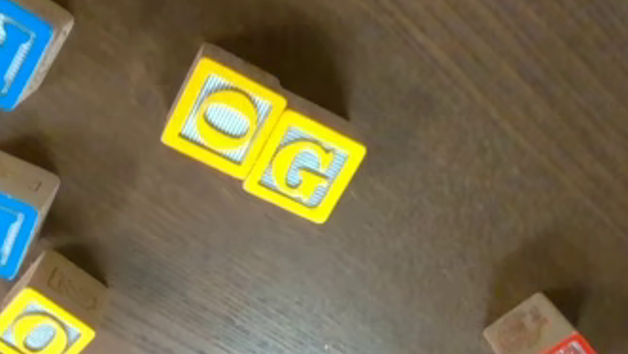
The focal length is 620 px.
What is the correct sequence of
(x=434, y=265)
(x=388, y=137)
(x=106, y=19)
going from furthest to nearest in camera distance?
(x=434, y=265), (x=388, y=137), (x=106, y=19)

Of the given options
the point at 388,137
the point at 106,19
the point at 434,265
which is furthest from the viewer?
the point at 434,265

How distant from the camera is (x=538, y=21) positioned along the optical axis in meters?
0.227

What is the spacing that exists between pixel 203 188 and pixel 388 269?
0.083m

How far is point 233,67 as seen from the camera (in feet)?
0.637

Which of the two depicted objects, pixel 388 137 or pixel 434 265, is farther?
pixel 434 265

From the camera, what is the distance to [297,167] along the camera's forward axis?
0.202 m

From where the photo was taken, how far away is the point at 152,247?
237 mm

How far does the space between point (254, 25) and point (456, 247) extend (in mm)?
119

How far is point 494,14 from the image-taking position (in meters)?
0.224

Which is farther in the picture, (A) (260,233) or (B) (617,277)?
(B) (617,277)

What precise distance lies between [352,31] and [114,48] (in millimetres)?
83

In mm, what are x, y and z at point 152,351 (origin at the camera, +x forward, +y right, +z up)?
(252, -69, -74)

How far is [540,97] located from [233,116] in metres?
0.117

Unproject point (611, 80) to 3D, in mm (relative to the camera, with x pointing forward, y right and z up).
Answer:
(239, 108, 35)

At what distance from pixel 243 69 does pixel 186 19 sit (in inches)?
1.19

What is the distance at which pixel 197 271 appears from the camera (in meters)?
0.243

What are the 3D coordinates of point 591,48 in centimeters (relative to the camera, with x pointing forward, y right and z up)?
(23.3, 9.8, 4.6)

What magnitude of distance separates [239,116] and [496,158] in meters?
0.106

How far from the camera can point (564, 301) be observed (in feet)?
0.887

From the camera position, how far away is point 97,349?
0.249m

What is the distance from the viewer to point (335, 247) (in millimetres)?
247

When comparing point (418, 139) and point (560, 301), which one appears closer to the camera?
point (418, 139)
